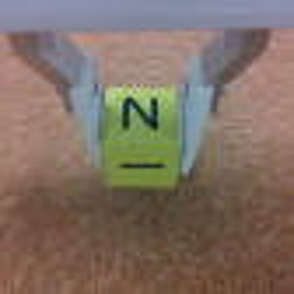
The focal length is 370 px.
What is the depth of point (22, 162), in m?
0.213
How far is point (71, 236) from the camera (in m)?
0.187
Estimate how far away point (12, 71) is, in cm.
25.8
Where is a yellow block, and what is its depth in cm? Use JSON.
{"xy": [141, 145], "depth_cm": 16.7}
